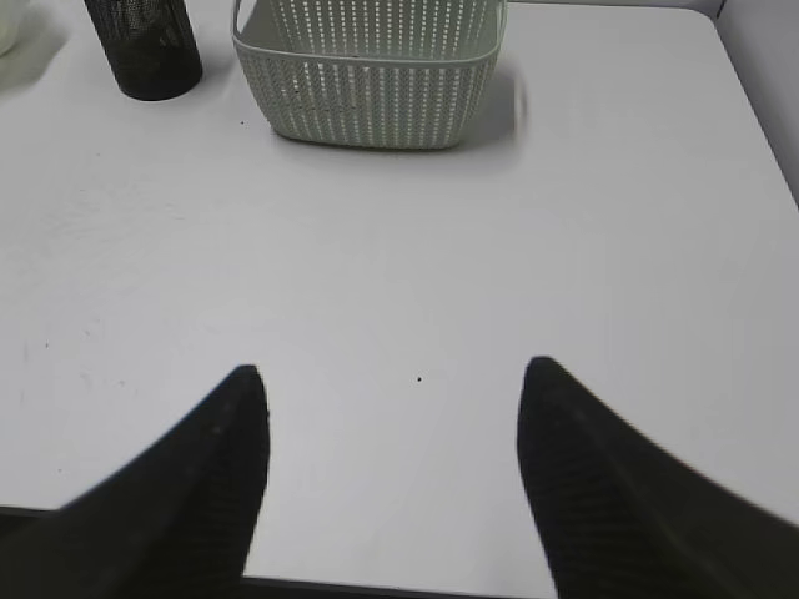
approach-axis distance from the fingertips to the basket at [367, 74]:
14.3 in
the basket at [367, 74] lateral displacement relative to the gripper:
left 0.5 in
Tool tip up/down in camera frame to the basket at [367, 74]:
up
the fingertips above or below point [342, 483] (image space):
above
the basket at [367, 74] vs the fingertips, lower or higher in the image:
higher
